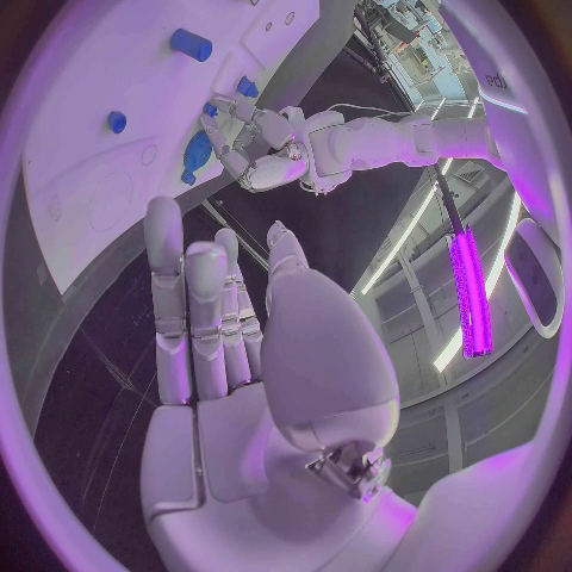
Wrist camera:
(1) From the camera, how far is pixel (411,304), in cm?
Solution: 204.7 cm.
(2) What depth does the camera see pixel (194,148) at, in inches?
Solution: 7.7 in.
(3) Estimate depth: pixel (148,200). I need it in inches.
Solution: 7.0 in.
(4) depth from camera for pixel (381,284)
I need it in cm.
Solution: 278.9 cm.
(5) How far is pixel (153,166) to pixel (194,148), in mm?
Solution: 73 mm.
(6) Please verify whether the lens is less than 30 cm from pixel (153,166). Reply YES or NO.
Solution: YES.
